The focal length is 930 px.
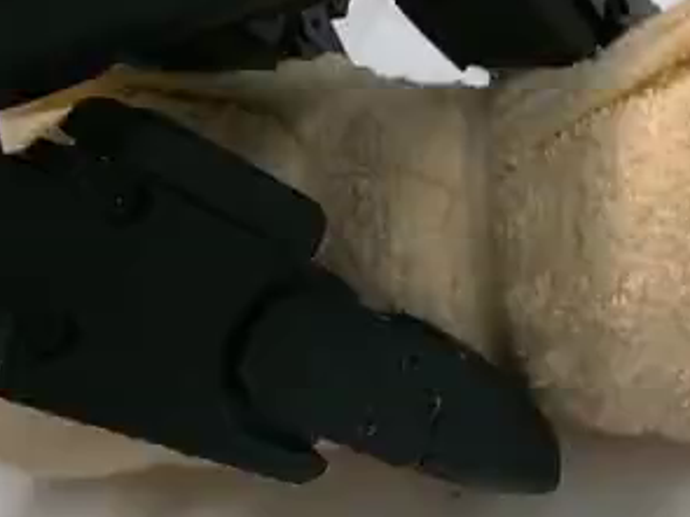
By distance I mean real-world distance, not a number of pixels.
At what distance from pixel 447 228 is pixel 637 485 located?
0.170 feet

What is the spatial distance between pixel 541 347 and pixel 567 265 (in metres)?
0.01

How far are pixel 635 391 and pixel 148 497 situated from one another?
9.7 centimetres

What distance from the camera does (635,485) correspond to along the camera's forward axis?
0.14 metres

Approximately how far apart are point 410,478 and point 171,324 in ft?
0.26

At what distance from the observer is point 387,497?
0.16m

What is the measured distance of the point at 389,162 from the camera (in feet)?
0.40

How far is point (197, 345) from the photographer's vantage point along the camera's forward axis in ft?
0.30

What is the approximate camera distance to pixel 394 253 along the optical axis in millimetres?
123

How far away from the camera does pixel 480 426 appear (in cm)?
11.4

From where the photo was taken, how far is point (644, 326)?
0.376 feet

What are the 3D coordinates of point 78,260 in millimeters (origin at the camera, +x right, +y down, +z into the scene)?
(-22, 0, 85)

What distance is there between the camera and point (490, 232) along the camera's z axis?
12.4 centimetres

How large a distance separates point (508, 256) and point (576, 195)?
13 mm

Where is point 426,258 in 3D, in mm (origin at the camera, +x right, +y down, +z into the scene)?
(11, 0, 123)

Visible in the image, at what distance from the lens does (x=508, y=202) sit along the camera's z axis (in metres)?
0.12

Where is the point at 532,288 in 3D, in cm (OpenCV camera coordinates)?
(2.5, 0.4, 12.2)
